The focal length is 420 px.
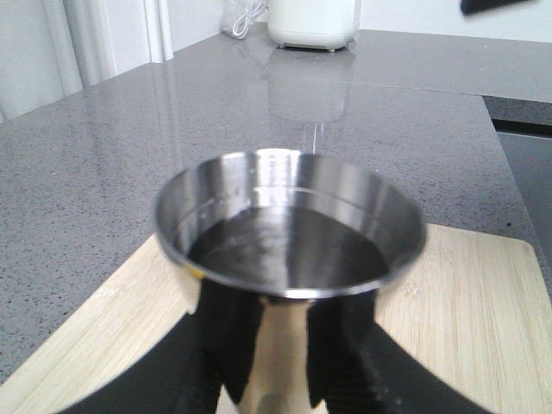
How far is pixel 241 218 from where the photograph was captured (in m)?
0.12

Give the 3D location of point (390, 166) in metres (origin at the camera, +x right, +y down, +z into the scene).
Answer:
(0.129, -0.026, 0.484)

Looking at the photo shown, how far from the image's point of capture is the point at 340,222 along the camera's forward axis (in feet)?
0.40

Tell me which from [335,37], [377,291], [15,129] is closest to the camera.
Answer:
[377,291]

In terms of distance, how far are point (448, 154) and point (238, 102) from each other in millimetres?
323

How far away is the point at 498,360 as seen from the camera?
0.24 metres

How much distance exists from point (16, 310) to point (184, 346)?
26.2 centimetres

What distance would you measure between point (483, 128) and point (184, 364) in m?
0.62

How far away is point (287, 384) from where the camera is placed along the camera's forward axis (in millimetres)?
83

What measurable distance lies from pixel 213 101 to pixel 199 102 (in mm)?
22

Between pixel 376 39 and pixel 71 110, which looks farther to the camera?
pixel 376 39

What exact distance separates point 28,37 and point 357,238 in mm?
638

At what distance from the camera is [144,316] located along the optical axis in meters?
0.26

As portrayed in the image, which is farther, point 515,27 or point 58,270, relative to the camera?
point 515,27

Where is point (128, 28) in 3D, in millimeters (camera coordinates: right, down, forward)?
(-273, -297, 794)

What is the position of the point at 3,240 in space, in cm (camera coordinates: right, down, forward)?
(-22.2, 4.1, 34.9)

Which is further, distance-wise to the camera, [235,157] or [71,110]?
[71,110]

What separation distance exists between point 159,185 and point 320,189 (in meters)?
0.34

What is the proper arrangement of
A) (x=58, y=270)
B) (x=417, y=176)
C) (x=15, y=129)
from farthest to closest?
(x=15, y=129) > (x=417, y=176) > (x=58, y=270)

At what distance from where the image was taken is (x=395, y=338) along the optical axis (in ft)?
0.81

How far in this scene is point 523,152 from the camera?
0.75 meters

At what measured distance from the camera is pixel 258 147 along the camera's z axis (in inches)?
20.49

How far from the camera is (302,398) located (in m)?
0.09
